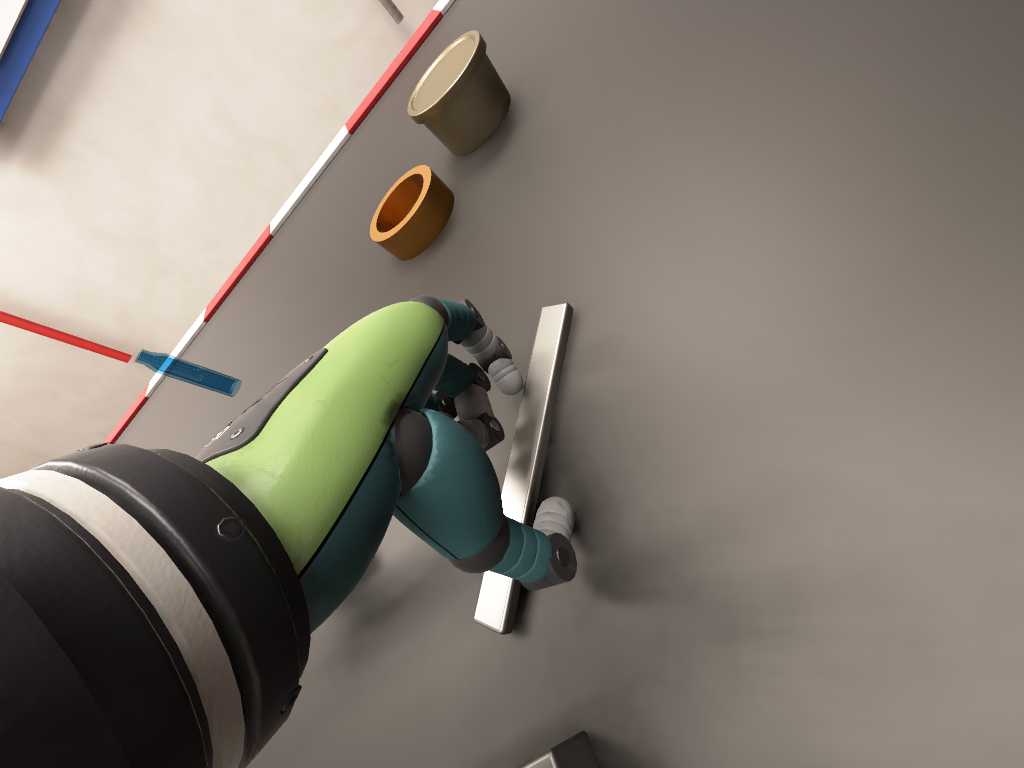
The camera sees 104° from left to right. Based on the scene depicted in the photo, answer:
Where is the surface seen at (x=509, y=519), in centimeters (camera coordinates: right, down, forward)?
(-0.1, 4.6, 13.5)

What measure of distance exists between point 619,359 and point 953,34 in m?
0.178

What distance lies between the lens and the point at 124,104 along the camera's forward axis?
232.1cm

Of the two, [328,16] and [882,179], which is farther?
[328,16]

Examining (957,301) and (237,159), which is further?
(237,159)

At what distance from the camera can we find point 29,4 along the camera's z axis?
1921mm

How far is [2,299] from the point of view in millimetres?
2701

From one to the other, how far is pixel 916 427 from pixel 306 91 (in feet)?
11.310

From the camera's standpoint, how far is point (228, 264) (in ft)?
10.095

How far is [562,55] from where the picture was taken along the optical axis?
1.099 ft

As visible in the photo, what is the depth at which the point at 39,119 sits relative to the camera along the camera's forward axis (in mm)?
2237

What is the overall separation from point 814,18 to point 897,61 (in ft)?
0.193

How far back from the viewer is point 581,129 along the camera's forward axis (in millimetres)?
278

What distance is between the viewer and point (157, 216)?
2720 mm

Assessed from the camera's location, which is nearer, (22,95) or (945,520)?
(945,520)

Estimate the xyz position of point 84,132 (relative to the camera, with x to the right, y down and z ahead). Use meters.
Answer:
(-2.517, -1.481, 2.335)

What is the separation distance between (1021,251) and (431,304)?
184 mm

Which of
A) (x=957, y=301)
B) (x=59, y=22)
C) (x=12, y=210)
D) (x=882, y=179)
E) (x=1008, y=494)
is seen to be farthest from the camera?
(x=12, y=210)

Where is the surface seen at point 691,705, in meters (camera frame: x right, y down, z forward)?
(0.057, 0.101, 0.125)

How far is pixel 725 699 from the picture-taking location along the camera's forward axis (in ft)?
0.396

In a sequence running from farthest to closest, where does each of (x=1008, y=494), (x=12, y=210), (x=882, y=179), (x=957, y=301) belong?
1. (x=12, y=210)
2. (x=882, y=179)
3. (x=957, y=301)
4. (x=1008, y=494)

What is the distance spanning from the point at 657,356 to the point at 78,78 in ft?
11.799

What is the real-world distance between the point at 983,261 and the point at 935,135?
0.057 m
